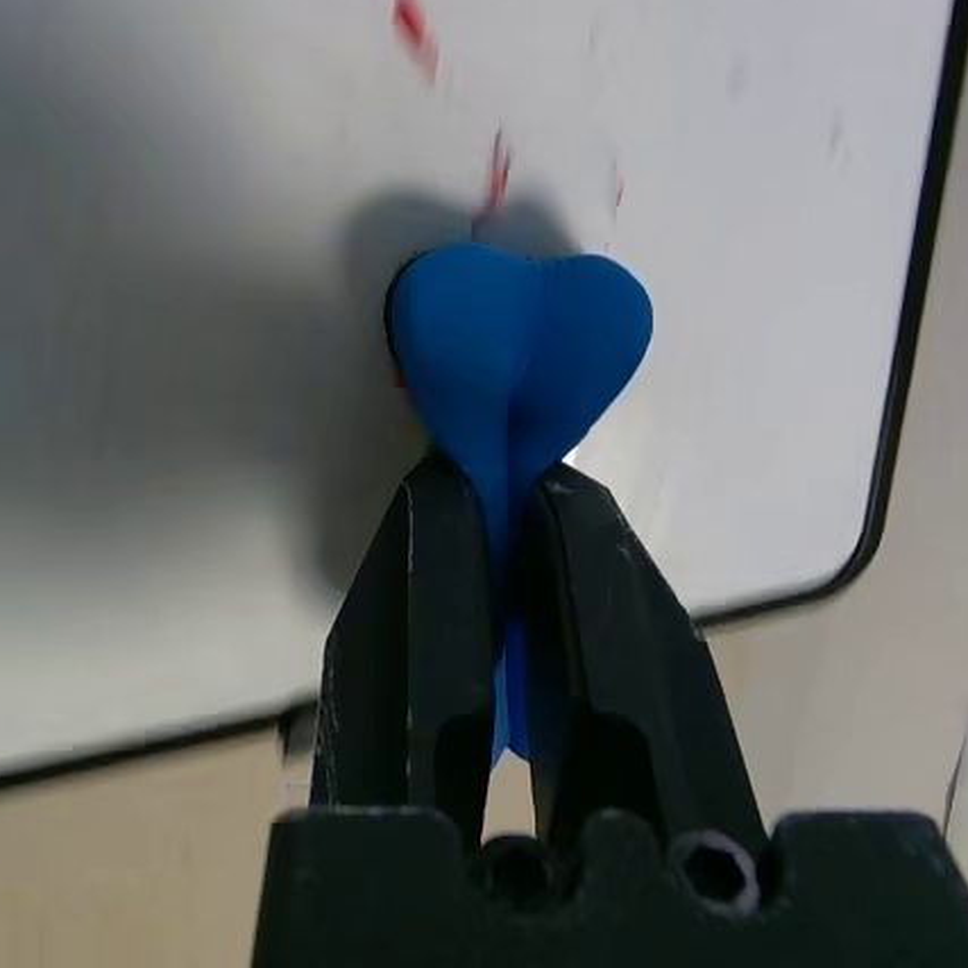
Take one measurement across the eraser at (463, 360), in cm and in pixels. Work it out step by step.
Physical size: about 3.1 cm
Opposite edges: (386, 311), (581, 436)
Apparent size = sqrt((581 - 386)^2 + (436 - 311)^2) = 232 px
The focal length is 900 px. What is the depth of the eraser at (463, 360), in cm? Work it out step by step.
Distance = focal length * physical size / apparent size = 900 * 3.1 / 232 = 12.0 cm
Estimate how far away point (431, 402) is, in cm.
11.6
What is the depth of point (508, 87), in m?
0.12
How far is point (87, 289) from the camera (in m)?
0.11
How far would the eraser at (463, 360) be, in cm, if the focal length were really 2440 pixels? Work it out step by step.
Distance = focal length * physical size / apparent size = 2440 * 3.1 / 232 = 32.6 cm
